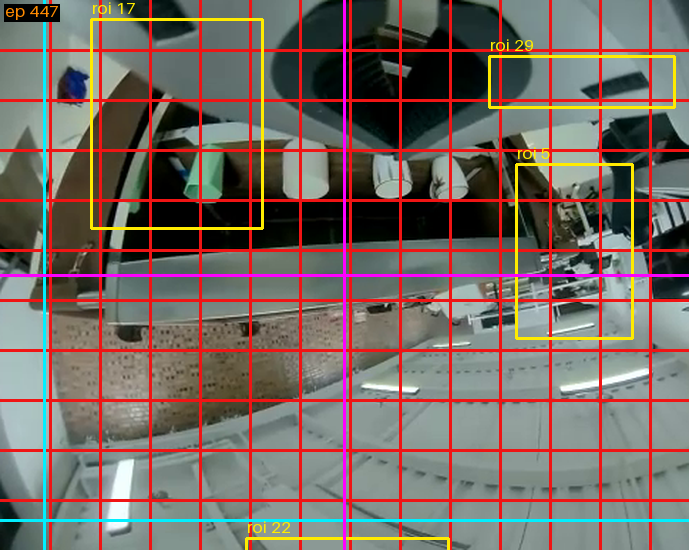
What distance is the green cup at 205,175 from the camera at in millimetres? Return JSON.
{"result_mm": 328}
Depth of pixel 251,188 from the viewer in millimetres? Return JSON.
{"result_mm": 499}
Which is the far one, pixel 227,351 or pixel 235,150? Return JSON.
{"result": "pixel 227,351"}
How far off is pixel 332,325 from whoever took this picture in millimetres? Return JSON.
{"result_mm": 4205}
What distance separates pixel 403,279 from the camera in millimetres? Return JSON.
{"result_mm": 282}
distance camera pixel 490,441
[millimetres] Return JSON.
{"result_mm": 1734}
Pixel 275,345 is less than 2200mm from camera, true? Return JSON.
{"result": false}
